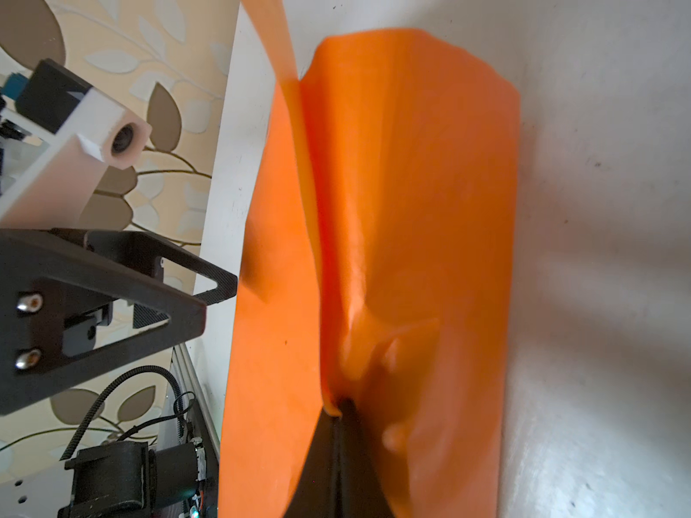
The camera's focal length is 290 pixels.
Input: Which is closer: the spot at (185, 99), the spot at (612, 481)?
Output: spot at (612, 481)
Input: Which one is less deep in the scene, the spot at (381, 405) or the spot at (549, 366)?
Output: spot at (381, 405)
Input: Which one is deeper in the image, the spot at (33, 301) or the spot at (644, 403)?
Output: spot at (33, 301)
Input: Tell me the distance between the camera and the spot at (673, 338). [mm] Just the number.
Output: 96
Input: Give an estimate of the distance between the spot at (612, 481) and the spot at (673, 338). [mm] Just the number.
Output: 51
